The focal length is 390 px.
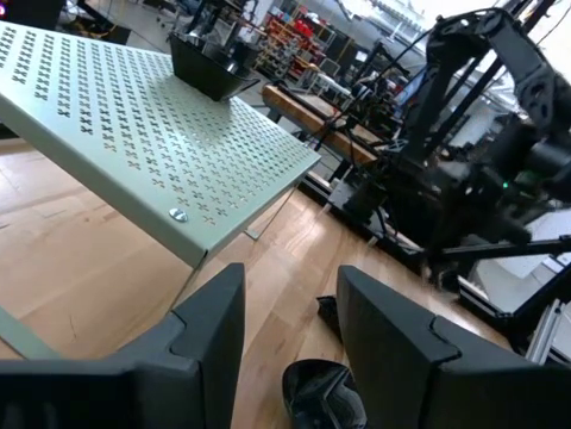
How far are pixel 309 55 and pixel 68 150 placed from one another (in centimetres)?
389.3

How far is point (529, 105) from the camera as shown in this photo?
0.529m

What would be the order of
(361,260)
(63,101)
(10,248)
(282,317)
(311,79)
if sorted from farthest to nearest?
(311,79), (361,260), (282,317), (10,248), (63,101)

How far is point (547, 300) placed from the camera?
0.923 metres

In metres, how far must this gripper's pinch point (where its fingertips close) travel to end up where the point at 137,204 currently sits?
0.102

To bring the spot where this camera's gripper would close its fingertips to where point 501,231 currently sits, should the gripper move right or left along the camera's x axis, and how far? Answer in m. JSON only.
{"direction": "right", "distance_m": 0.281}

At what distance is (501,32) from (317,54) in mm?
3382

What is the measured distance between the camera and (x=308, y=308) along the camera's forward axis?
46.4 centimetres

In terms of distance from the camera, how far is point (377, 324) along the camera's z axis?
0.080 m

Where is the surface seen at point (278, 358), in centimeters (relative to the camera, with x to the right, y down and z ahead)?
(-0.7, 13.6, 36.5)

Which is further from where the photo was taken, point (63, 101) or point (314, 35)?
point (314, 35)

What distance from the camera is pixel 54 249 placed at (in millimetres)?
315

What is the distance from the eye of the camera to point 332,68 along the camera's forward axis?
12.171ft

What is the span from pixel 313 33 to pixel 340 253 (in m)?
3.556

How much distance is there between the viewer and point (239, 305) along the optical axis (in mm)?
87

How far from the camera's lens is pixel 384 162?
723 mm

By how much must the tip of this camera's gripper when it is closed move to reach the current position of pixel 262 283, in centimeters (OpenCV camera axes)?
(-3.2, 6.0, 34.2)

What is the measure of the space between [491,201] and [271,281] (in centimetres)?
32.2

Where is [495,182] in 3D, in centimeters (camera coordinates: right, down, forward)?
(28.1, -4.2, 53.3)

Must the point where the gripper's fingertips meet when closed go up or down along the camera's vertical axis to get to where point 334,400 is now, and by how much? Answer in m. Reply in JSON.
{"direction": "down", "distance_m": 0.139}

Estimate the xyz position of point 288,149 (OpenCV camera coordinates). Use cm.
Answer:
(0.2, -6.8, 40.8)

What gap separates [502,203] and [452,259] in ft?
1.029

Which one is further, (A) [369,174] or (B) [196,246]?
(A) [369,174]

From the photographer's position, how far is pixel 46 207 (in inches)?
13.76

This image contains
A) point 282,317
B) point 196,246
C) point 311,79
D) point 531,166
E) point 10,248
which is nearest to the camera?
point 196,246

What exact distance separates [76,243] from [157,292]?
0.278ft

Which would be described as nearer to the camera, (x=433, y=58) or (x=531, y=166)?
(x=531, y=166)
